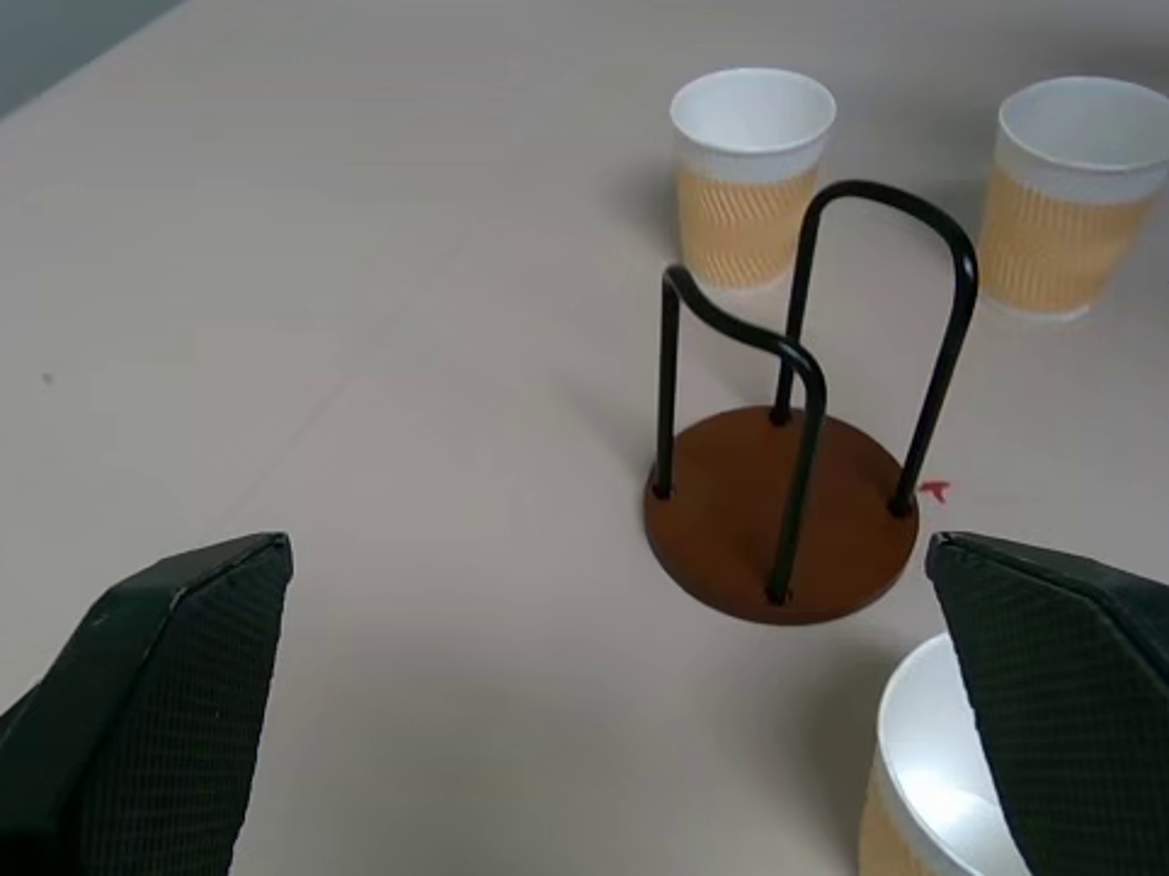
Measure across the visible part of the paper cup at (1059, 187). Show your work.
Real size ≈ 6.6 cm
Endpoints: (998, 154), (1138, 230)
Size in the image = √((1138 - 998)² + (230 - 154)²) = 159 px
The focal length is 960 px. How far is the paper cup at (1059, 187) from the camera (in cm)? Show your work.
Distance = focal length · real size / size in the image = 960 · 6.6 / 159 = 39.8 cm
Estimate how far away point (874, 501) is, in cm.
36.9
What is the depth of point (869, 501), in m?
0.37
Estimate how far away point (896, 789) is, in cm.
22.0
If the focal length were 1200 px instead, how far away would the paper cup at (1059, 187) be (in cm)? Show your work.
Distance = focal length · real size / size in the image = 1200 · 6.6 / 159 = 49.8 cm
